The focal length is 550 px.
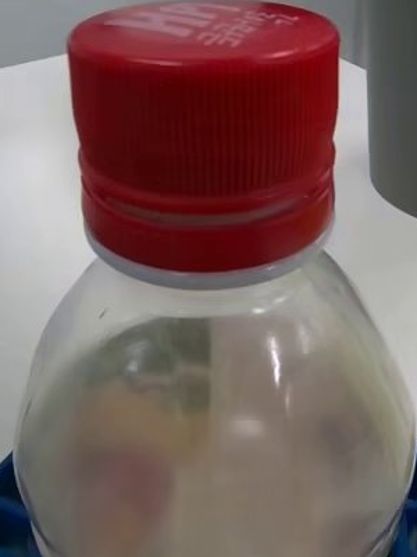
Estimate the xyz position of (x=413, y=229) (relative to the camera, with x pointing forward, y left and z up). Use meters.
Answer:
(0.379, -0.144, 0.035)

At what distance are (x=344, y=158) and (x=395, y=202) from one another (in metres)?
0.087

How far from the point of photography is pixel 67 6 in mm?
1525

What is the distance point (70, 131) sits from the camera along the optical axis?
22.54 inches

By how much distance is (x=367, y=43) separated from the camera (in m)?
0.364

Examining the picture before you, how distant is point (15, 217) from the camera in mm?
443

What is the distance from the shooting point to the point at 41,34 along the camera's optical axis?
5.052 ft

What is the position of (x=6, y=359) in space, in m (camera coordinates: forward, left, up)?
(0.320, 0.116, -0.046)

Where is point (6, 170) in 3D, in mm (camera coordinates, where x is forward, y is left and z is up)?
(512, 190, 102)

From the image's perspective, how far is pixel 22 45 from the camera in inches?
60.57

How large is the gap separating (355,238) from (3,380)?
0.241 m

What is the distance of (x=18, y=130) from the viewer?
588mm

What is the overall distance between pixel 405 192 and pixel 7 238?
0.298m

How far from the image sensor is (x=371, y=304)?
1.072ft

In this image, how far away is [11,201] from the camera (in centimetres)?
46.7
